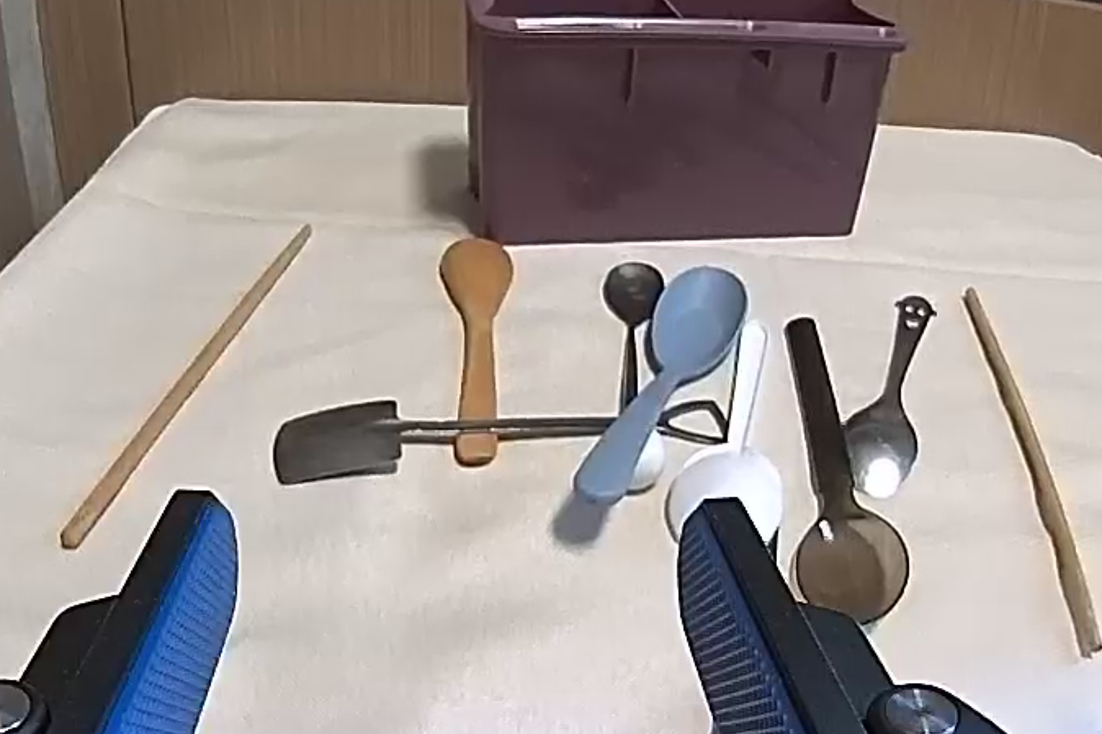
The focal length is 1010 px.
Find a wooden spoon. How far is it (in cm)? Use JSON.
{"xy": [479, 265], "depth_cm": 41.4}
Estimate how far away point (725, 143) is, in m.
0.419
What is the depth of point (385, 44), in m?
0.590
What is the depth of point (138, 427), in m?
0.318
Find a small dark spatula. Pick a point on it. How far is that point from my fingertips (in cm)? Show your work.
Where the fingertips would meet: at (451, 507), depth ~ 13.1 cm
Small dark spatula: at (362, 435), depth ~ 31.7 cm
Ahead = object depth - fingertip depth = 31.7 - 13.1 = 18.6 cm
Right of the fingertips ~ -2.9 cm
Down from the fingertips ~ 2.6 cm
Distance = sqrt(ahead**2 + right**2 + down**2) = sqrt(18.6**2 + (-2.9)**2 + 2.6**2) = 19.0 cm
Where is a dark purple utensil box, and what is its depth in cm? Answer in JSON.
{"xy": [625, 103], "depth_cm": 40.6}
